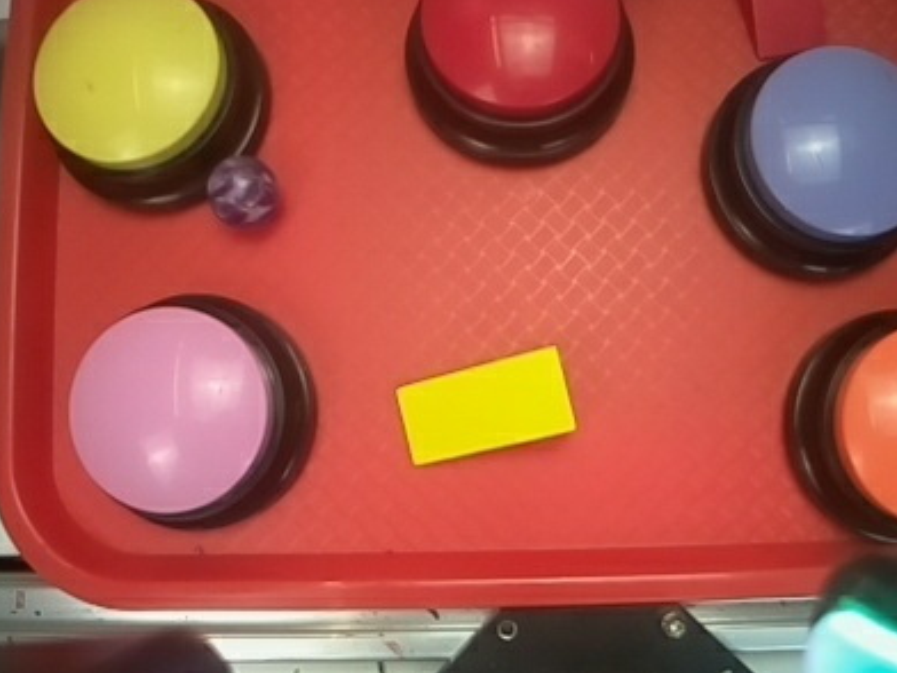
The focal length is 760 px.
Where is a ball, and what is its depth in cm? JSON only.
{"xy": [245, 191], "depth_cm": 25.9}
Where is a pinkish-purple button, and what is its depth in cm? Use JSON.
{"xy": [177, 410], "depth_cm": 24.9}
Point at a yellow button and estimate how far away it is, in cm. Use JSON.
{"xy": [126, 74], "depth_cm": 25.1}
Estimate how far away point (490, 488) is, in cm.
28.2
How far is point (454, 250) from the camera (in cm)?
28.6
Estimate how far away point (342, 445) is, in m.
0.282
